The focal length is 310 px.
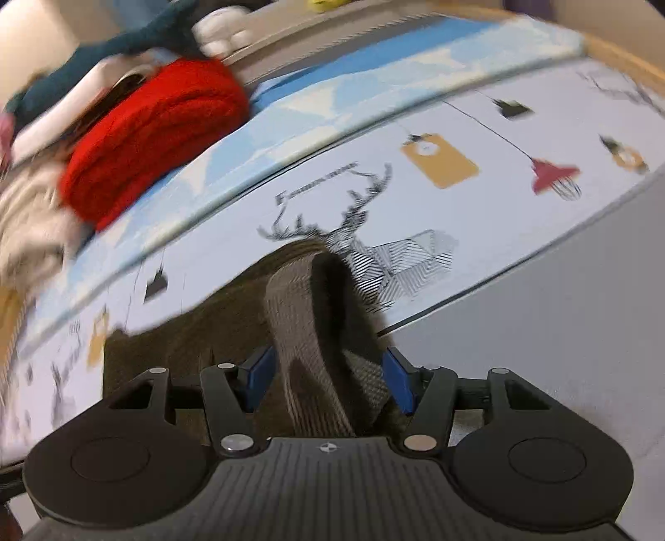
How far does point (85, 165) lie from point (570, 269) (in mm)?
980

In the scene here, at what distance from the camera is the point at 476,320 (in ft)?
0.799

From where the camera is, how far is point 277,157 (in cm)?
53.2

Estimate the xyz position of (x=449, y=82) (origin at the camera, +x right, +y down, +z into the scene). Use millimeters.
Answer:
(226, -384, 488)

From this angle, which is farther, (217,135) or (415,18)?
(415,18)

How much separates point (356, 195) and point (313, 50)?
3.229 feet

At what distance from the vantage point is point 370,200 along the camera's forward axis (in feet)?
1.241

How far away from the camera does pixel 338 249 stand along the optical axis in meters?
0.351

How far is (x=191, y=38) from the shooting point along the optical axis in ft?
2.113

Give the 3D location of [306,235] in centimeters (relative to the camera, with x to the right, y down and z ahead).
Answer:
(-3.3, -5.6, 38.5)

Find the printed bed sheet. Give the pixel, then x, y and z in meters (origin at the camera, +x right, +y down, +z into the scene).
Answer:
[477, 233], at (0.147, -0.048, 0.291)

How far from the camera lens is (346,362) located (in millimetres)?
195

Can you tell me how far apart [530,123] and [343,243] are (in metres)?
0.340

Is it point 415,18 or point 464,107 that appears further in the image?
point 415,18

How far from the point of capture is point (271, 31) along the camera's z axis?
3.279 ft

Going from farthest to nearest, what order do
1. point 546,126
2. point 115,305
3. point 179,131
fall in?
point 179,131 > point 115,305 > point 546,126

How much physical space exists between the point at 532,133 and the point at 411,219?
241 mm

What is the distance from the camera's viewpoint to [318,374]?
19.2 centimetres
